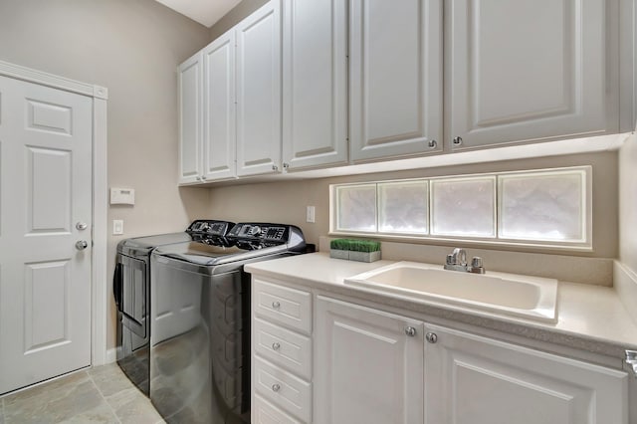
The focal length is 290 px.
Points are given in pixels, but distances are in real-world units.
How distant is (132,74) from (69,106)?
1.86 ft

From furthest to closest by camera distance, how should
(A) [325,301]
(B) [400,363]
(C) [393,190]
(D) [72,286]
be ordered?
(D) [72,286] → (C) [393,190] → (A) [325,301] → (B) [400,363]

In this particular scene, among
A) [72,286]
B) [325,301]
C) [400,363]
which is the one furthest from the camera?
[72,286]

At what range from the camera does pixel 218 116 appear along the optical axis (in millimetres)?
2193

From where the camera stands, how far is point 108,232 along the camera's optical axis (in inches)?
90.4

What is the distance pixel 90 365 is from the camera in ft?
7.29

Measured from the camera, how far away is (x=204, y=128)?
7.66 ft

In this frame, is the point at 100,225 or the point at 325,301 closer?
the point at 325,301

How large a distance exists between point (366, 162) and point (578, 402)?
1.07 meters

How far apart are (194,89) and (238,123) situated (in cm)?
78

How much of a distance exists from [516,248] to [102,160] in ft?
9.23

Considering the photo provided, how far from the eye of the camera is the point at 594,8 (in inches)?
33.7

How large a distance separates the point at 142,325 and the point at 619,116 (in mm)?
2550

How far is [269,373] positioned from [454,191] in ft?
4.25

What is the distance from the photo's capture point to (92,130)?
2211 millimetres

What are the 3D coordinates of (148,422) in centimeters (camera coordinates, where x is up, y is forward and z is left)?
(-123, 167, 99)

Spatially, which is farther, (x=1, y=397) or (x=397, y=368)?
(x=1, y=397)

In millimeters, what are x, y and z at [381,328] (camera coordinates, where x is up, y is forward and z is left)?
(-412, 1010, -223)

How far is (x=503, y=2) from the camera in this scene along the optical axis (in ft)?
3.28

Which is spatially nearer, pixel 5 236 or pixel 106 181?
pixel 5 236

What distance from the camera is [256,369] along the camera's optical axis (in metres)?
1.42

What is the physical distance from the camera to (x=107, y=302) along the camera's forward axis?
2307 millimetres

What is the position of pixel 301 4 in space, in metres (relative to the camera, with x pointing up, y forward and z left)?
(1.16, 1.60, 0.10)
